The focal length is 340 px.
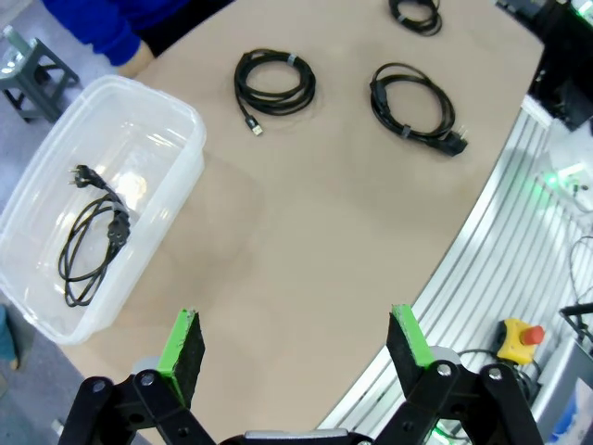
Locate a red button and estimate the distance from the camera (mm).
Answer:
[536,335], 483 mm

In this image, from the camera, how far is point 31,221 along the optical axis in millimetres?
382

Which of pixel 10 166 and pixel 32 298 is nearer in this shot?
pixel 32 298

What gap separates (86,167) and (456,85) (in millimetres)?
655

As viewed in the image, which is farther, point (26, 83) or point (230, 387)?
point (26, 83)

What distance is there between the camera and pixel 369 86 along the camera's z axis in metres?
0.535

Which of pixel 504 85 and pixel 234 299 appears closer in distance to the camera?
pixel 234 299

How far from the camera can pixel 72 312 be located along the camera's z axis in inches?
15.68

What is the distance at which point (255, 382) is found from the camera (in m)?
0.415

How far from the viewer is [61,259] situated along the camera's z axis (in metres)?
0.412

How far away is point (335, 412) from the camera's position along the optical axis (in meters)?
0.545

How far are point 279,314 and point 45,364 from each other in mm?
1456

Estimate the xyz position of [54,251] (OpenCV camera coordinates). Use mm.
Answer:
(-374, 37, 428)

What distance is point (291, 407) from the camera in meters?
0.408

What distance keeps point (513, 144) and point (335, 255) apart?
59.9 centimetres

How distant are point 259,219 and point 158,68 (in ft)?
1.144

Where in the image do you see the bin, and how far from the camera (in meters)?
(199, 130), 0.378 meters

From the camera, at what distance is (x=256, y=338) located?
0.430m

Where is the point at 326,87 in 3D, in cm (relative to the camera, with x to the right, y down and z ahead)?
(5.4, -23.6, 53.0)
